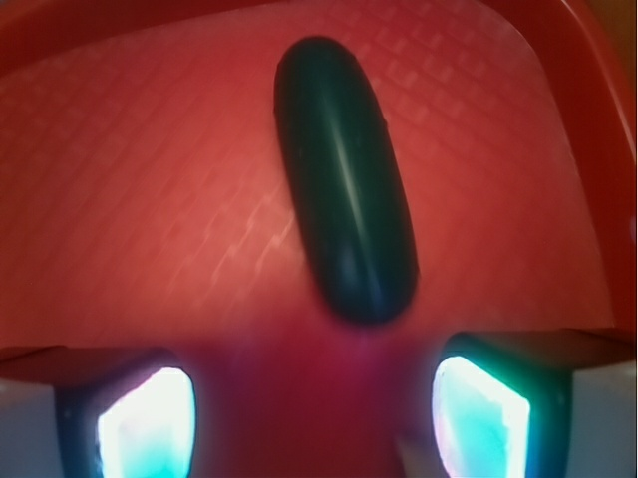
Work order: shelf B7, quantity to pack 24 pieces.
Input: Distance of the point at [52, 277] from the lens?
Output: The distance between the lens and the point at [52, 277] is 9.3 centimeters.
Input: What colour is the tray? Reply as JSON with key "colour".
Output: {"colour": "red"}
Input: how about the point at [275, 376], is it farther than 20 centimeters from the camera
Output: No
Input: Tell me the distance from the viewpoint to the red tray at [121, 198].
Output: Looking through the camera, the red tray at [121, 198] is about 9.6 centimeters away.
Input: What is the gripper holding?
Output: The gripper isn't holding anything; its fingers are open.
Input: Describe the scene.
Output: A long, dark green object with rounded ends, like a cucumber or pickle, lies in a red tray with a textured surface. Two open gripper fingers with brightly glowing tips reach in from the bottom corners. A small part of a pale object shows beside the right finger.
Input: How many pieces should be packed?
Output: The work order says to pack 24 pieces.
Input: What's the distance to the plastic pickle at [345, 178] from the camera position?
Output: The z-distance from the camera to the plastic pickle at [345, 178] is 8.0 centimeters.
